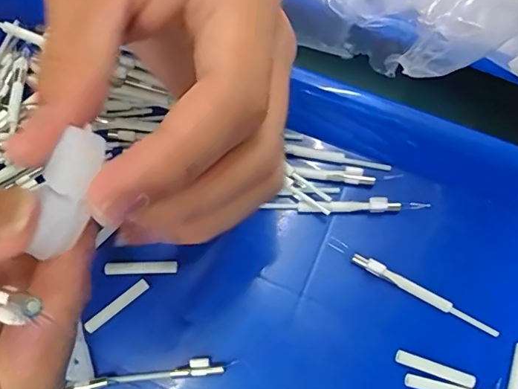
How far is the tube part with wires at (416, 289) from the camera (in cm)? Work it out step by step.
Endpoints: (352, 256), (499, 335)
Actual size ~ 7.5 cm
Apparent size = sqrt((499 - 352)**2 + (335 - 256)**2) = 167 px
Focal length ~ 470 px
Depth = focal length * actual size / apparent size = 470 * 7.5 / 167 = 21.1 cm
